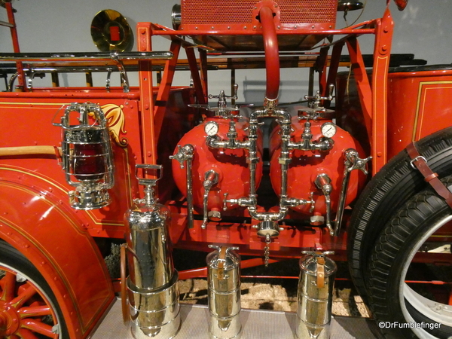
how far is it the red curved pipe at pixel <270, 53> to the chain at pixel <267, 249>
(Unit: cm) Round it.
72 centimeters.

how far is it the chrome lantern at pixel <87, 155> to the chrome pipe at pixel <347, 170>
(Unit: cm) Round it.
91 centimeters.

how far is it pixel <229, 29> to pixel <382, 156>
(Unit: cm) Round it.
73 centimeters.

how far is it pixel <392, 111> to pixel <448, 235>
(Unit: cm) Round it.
51 centimeters.

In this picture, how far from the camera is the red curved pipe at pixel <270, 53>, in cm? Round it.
117 centimeters.

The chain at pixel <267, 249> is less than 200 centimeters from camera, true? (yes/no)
Yes.

